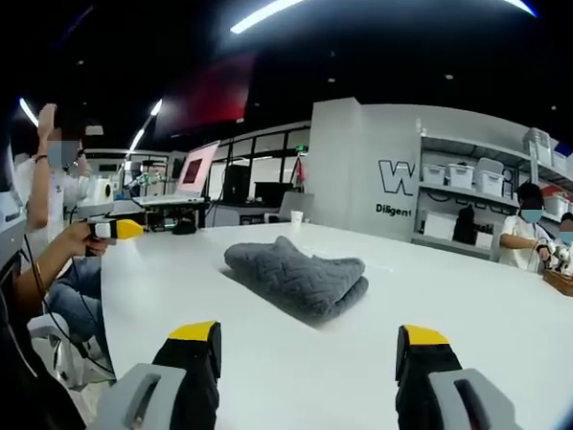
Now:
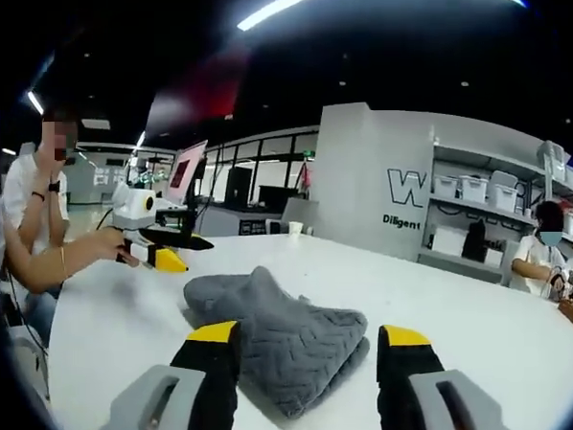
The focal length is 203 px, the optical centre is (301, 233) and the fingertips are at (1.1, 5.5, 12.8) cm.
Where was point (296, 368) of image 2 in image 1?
[322, 282]
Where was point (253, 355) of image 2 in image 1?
[292, 278]
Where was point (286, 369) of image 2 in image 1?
[316, 283]
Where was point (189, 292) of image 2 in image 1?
[230, 255]
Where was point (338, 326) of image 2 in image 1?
[344, 265]
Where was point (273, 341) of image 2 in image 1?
[305, 269]
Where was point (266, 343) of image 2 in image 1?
[300, 270]
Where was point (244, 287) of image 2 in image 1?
[273, 248]
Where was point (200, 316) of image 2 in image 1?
[242, 268]
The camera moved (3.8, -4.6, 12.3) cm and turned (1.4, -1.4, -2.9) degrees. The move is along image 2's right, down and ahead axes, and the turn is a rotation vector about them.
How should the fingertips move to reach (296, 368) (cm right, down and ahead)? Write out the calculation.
Same point in image 1: (322, 282)
Lens distortion: too large to triangulate
Depth: about 15.6 cm
Right of the camera: about -0.4 cm
Down from the camera: about 12.3 cm
Offset = (right, down, depth) - fingertips = (-0.4, 12.3, 15.6) - (1.1, 5.5, 12.8) = (-1.5, 6.8, 2.8) cm
Between the fingers? no
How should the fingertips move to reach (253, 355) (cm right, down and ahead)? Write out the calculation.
Same point in image 1: (292, 278)
Lens distortion: too large to triangulate
Depth: about 17.0 cm
Right of the camera: about -4.7 cm
Down from the camera: about 12.0 cm
Offset = (right, down, depth) - fingertips = (-4.7, 12.0, 17.0) - (1.1, 5.5, 12.8) = (-5.8, 6.5, 4.2) cm
Between the fingers? no
